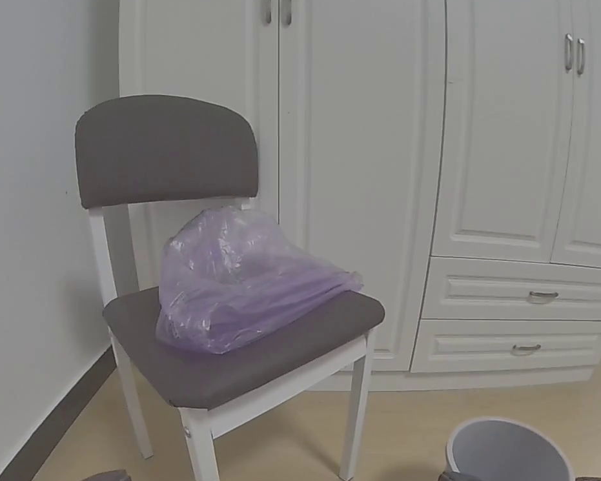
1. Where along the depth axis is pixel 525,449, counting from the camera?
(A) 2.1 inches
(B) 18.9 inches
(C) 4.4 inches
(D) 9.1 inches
(B) 18.9 inches
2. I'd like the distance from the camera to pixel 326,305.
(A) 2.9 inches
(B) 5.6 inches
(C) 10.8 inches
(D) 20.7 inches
(D) 20.7 inches
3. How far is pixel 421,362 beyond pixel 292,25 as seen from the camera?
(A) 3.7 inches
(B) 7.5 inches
(B) 7.5 inches
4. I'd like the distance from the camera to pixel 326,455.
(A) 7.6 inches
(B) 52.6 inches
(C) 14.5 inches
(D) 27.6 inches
(D) 27.6 inches
